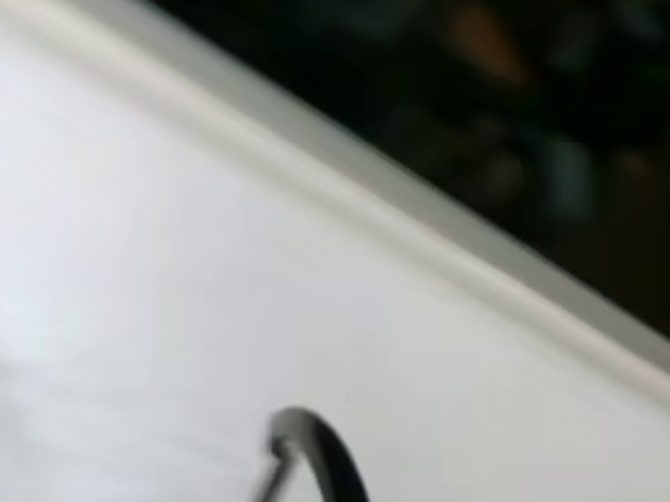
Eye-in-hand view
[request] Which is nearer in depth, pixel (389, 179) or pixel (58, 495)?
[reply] pixel (389, 179)
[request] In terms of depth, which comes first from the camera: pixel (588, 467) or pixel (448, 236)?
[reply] pixel (448, 236)
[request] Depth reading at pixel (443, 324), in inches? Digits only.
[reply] 21.3
